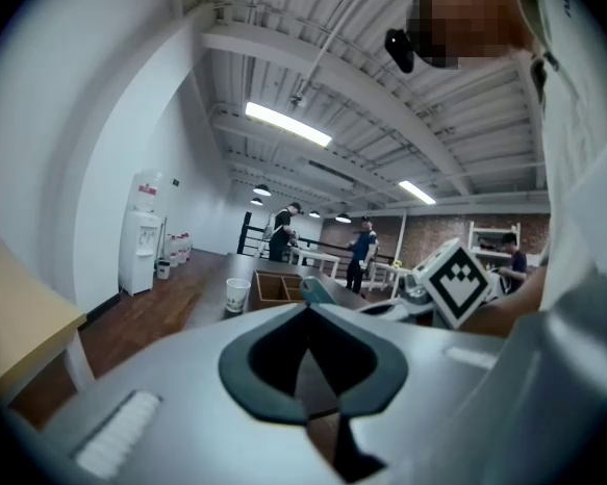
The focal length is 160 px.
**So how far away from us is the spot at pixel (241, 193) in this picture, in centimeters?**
470.6 centimeters

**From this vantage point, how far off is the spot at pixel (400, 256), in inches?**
159.4 inches

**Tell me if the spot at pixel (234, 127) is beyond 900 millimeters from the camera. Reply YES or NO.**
YES

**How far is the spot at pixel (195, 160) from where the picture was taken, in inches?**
85.1 inches

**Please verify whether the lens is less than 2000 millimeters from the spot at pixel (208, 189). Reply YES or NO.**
NO

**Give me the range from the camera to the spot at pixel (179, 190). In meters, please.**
2.020 meters

